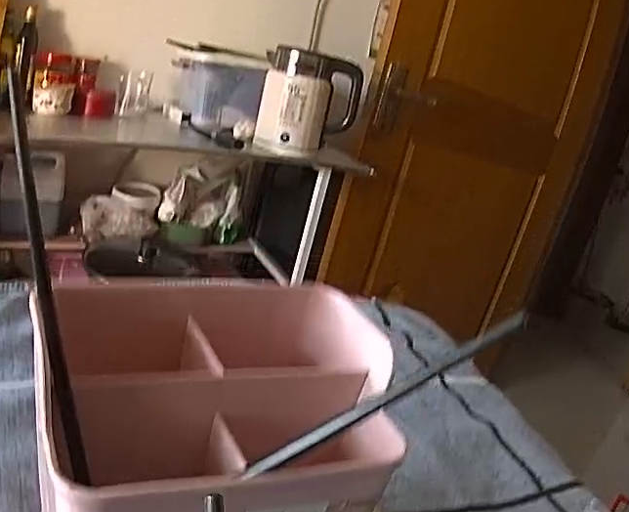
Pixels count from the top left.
Less than 70 centimeters between the lens and the wooden door near (500, 63)? Write 1 for yes and 0 for no.
0
i need the depth for the metal shelf near (80, 131)
118 centimeters
Which is nearest the camera out of the kettle near (310, 97) and the surface at (4, 399)?
the surface at (4, 399)
Compared with the surface at (486, 5), is the surface at (497, 212) closer to the camera? Write 1 for yes and 0 for no.
0
the camera and the surface at (457, 460) less than 20 centimeters apart? Write 1 for yes and 0 for no.
0
